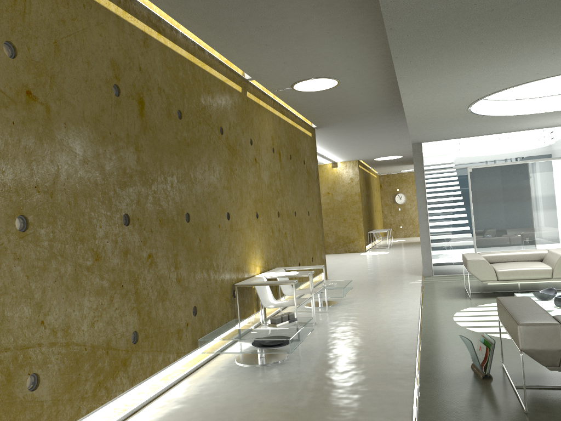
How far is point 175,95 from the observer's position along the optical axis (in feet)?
15.2

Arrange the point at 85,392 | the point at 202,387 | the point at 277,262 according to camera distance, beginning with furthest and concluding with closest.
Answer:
the point at 277,262 → the point at 202,387 → the point at 85,392

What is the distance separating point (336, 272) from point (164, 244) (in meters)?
7.93

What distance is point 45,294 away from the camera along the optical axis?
288 cm

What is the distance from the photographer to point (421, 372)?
403 centimetres

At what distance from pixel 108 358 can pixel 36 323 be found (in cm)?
72

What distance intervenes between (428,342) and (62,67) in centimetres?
409

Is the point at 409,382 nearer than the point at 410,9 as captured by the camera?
No

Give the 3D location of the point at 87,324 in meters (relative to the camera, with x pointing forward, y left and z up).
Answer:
(3.22, 1.27, -0.76)

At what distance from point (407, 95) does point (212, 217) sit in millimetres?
2691

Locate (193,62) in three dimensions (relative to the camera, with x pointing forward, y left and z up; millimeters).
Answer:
(5097, 911, 1555)

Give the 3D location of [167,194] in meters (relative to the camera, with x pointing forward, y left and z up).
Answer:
(4.35, 1.01, 0.14)

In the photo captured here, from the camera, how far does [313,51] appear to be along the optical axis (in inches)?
225

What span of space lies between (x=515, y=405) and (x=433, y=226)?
268 inches

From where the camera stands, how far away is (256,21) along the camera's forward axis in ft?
15.5

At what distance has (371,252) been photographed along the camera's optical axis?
55.7 feet

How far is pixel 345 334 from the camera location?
5.52 metres

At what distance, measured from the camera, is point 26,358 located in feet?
8.90

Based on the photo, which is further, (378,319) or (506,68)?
(378,319)

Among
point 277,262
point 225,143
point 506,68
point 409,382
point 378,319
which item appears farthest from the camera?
point 277,262

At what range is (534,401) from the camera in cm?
326

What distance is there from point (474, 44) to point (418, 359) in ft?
9.14
